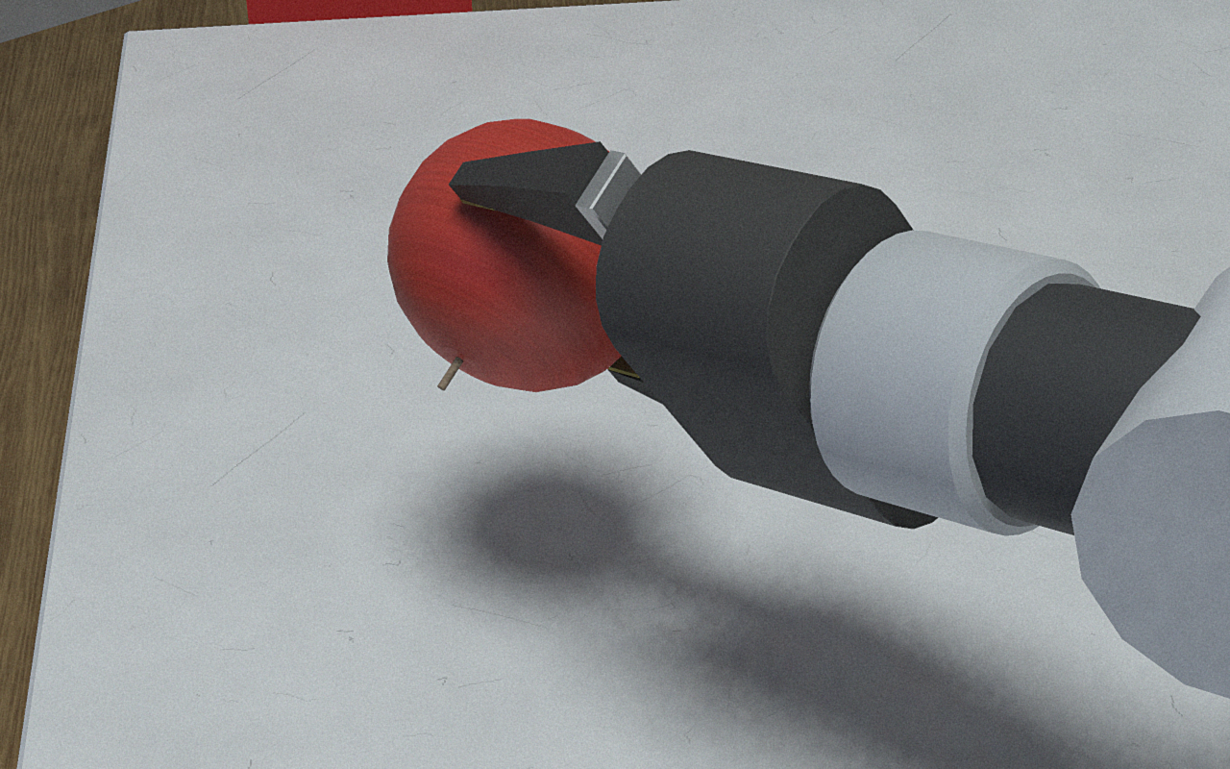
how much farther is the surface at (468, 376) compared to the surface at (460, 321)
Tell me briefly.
Around 20.7 centimeters, I think.

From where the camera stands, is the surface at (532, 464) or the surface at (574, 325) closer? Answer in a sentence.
It's the surface at (574, 325).

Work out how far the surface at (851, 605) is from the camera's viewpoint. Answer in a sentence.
It's about 88.7 centimeters away.

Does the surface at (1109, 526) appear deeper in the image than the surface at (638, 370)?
No

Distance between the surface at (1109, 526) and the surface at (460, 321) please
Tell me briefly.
Just about 22.7 centimeters.

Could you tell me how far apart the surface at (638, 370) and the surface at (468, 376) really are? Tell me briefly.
Best guess: 26.1 centimeters.

